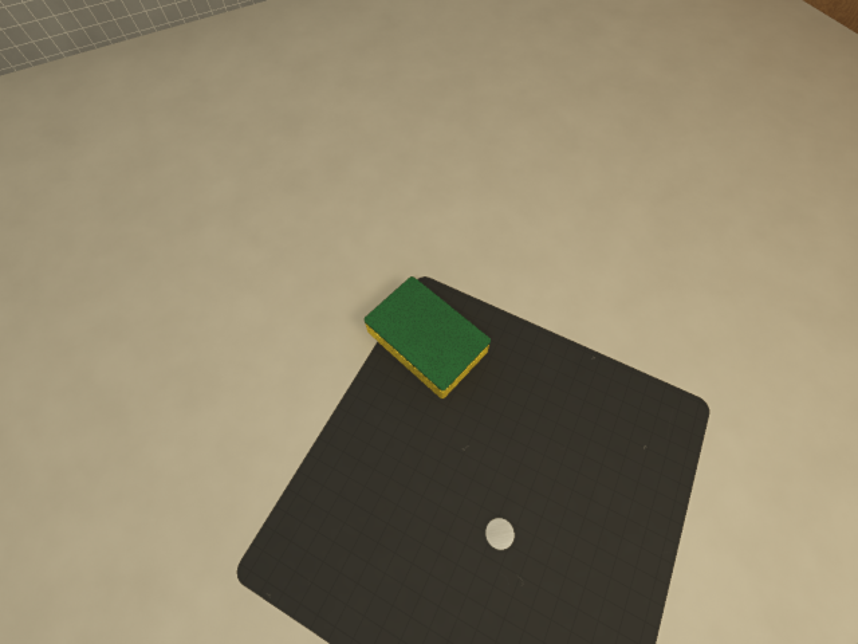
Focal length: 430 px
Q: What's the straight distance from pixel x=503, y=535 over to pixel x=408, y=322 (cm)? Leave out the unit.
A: 20.5
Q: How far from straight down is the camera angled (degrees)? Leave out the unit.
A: 26
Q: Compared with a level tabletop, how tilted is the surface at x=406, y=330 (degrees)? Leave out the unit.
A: 0
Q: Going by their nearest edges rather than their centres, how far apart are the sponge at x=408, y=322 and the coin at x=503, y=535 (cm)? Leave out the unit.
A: 11.3
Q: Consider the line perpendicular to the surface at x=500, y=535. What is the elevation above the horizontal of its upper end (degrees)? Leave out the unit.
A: 90
